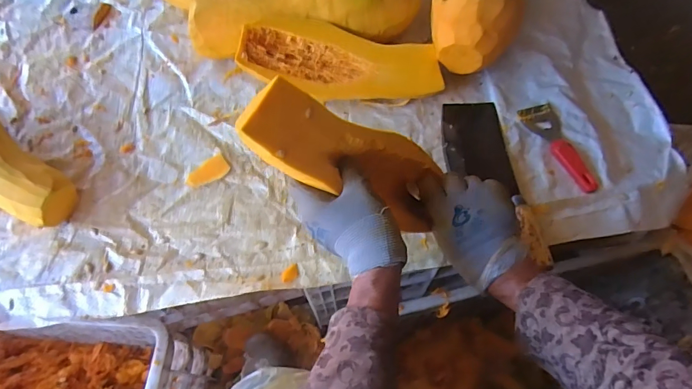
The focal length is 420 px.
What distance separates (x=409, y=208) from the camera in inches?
19.64

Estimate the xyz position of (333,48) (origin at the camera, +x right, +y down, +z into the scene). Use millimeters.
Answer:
(-19, -216, 615)

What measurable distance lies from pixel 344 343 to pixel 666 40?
155.0 cm

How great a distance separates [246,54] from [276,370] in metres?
0.416

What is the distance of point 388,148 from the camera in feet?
1.513

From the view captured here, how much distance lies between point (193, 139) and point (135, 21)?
0.288 m

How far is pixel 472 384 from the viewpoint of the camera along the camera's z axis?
72.2 cm

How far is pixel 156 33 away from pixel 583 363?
76.9 centimetres

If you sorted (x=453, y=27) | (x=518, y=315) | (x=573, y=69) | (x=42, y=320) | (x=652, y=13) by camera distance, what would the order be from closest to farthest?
(x=518, y=315), (x=42, y=320), (x=453, y=27), (x=573, y=69), (x=652, y=13)

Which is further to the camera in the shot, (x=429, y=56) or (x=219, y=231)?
(x=429, y=56)

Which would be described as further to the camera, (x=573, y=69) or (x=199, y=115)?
(x=573, y=69)

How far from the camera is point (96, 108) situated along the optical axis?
2.145 feet

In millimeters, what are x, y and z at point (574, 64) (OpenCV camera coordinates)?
(401, -228, 732)

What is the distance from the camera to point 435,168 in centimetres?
52.0

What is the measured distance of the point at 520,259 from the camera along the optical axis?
0.434m

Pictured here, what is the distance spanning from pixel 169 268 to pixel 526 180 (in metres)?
0.494

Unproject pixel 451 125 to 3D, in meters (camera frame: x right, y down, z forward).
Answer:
(0.159, -0.104, 0.629)

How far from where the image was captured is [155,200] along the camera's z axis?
0.579 metres

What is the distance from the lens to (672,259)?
2.032ft

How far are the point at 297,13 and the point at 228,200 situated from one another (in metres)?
0.300

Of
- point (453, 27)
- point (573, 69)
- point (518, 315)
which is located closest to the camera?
point (518, 315)

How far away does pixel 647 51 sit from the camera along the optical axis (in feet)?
4.243

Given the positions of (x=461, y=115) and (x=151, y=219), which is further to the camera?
(x=461, y=115)
